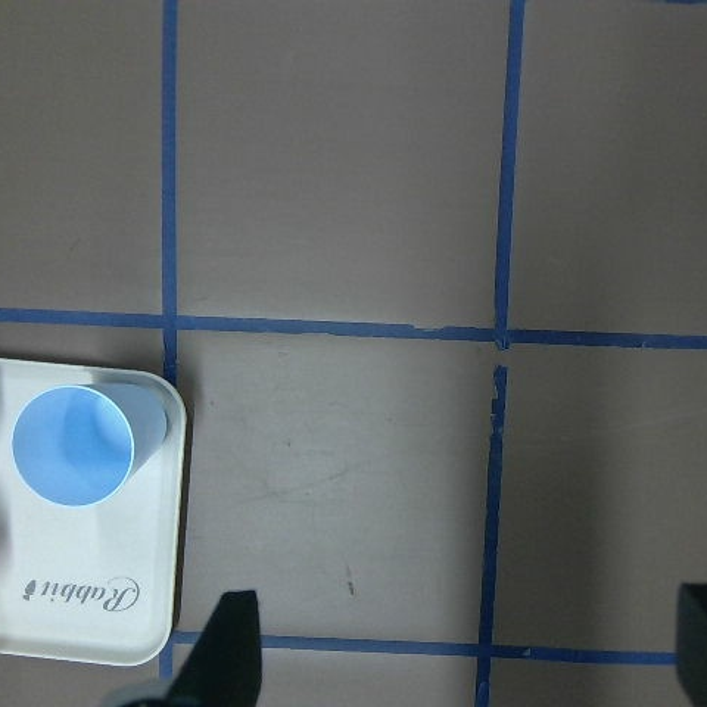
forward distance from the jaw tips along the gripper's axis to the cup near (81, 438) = 31cm
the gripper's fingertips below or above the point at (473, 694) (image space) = above
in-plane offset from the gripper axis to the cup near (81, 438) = 25cm left, then 4cm down
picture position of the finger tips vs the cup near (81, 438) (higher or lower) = lower
